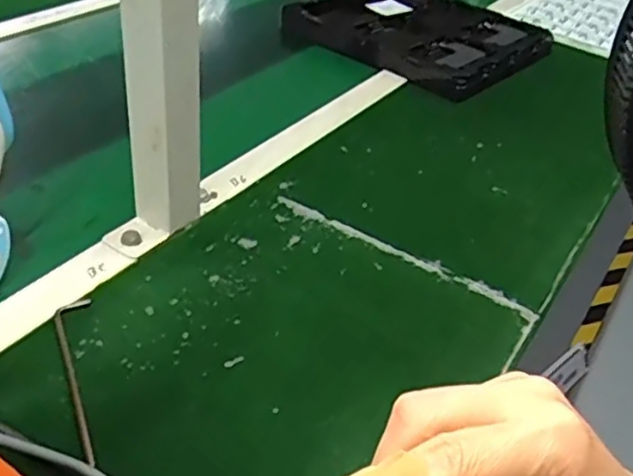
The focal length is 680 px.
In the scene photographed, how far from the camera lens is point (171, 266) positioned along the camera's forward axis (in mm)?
555

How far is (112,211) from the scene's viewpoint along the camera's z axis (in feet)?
1.975

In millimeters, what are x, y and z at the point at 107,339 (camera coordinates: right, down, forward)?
(-149, 72, 489)

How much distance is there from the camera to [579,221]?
65.5 cm

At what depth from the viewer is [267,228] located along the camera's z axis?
604mm

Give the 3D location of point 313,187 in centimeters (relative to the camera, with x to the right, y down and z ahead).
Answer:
(-0.2, -4.9, 66.8)

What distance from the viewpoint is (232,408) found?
455mm

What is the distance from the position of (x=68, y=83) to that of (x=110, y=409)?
20.10 inches

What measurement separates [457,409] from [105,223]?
44.0cm

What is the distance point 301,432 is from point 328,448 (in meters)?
0.022

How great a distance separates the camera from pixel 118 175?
2.136ft

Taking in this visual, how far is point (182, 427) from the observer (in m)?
0.440

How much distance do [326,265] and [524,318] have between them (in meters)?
0.167

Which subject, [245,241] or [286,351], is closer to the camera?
[286,351]

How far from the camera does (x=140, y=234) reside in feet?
1.883

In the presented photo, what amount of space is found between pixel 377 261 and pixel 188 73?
0.218m

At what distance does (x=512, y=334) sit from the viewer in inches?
20.86

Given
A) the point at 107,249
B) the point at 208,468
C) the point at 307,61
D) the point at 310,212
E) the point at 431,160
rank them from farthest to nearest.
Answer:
the point at 307,61
the point at 431,160
the point at 310,212
the point at 107,249
the point at 208,468

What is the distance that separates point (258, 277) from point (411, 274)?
131mm

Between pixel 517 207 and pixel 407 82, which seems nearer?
pixel 517 207

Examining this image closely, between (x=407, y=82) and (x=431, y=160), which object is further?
(x=407, y=82)

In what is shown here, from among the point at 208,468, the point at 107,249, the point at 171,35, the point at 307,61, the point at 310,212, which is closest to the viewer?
the point at 208,468

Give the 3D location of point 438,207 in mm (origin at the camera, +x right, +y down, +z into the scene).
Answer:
(120, -30, 664)
